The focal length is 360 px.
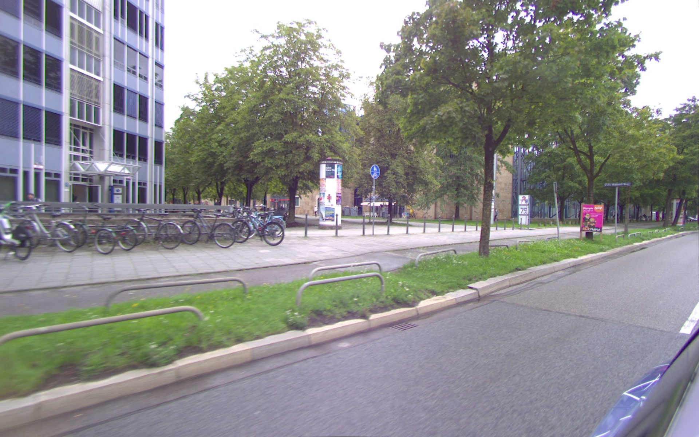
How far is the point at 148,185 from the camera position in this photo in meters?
29.1

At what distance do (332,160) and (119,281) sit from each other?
53.2ft

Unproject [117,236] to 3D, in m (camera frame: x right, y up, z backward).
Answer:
(-5.65, -0.52, -8.98)

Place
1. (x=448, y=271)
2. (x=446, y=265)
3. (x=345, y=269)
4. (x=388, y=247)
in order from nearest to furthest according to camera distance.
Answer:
1. (x=345, y=269)
2. (x=448, y=271)
3. (x=446, y=265)
4. (x=388, y=247)

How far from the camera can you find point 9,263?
7010mm

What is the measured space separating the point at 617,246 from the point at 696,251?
318 cm

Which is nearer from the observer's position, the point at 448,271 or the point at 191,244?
the point at 448,271

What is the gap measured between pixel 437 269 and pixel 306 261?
3.17m

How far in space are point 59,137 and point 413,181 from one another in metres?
24.7

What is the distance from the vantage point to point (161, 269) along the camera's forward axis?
730cm

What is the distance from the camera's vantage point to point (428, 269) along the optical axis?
8.43 meters

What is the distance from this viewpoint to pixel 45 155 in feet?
68.1

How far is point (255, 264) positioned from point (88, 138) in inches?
936

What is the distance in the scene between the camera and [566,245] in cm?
1314

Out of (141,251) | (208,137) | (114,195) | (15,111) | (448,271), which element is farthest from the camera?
(208,137)

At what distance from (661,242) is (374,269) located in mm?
20315

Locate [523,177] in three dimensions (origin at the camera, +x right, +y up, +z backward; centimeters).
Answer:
(2664, 535, -5384)

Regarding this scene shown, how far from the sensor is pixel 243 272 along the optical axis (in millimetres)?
7635

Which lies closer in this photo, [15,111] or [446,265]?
[446,265]

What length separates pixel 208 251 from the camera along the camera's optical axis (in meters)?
9.81

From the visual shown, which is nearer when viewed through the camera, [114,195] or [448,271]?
[448,271]

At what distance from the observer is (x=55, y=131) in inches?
863

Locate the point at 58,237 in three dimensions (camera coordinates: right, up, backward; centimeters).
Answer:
(-687, -55, -866)
